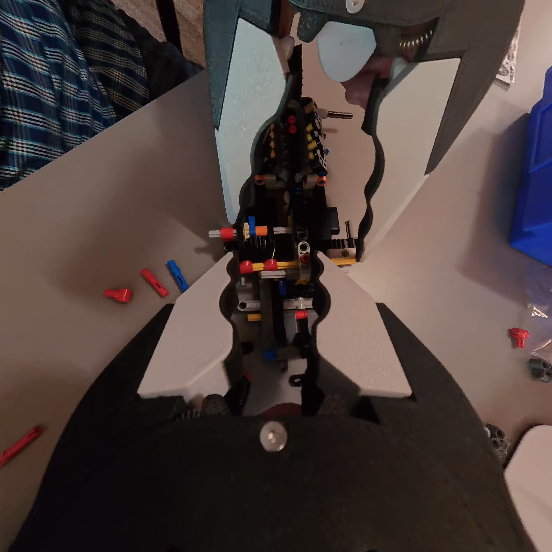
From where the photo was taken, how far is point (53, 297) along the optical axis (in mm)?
149

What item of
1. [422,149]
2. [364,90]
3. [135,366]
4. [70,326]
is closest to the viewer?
[135,366]

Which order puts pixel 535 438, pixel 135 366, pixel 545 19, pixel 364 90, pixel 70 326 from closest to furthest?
pixel 135 366
pixel 364 90
pixel 70 326
pixel 535 438
pixel 545 19

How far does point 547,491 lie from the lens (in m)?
0.161

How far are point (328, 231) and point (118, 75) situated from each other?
289mm

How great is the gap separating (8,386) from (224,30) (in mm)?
213

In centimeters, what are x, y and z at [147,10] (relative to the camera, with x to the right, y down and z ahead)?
(-66.9, -137.7, 120.1)

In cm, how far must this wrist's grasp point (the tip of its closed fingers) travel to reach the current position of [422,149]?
9.1

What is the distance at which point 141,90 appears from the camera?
0.264 metres

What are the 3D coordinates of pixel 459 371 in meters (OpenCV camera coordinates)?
(0.140, 0.073, 0.177)

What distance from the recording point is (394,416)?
0.057 metres

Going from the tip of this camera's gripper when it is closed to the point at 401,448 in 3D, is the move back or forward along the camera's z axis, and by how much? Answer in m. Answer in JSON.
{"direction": "back", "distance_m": 0.105}

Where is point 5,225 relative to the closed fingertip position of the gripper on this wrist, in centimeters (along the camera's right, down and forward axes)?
(-18.1, -1.9, 0.2)

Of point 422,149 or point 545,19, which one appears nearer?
point 422,149

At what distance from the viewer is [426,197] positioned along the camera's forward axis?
213 millimetres

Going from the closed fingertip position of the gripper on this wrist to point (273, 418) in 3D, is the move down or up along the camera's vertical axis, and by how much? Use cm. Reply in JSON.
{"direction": "down", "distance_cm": 4.7}

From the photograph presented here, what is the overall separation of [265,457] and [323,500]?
1.2cm

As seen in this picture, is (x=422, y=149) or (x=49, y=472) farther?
(x=422, y=149)

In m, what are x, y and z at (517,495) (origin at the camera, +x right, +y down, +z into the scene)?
(0.165, 0.150, 0.158)

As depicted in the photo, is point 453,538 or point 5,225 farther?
point 5,225

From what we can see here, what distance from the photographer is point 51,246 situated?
15.6 cm

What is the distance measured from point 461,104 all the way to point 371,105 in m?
0.033

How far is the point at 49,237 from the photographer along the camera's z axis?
0.515 feet

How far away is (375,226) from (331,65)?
8.0cm

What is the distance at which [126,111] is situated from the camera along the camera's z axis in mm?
263

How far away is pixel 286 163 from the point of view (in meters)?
0.164

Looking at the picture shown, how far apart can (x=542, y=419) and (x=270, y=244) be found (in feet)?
0.807
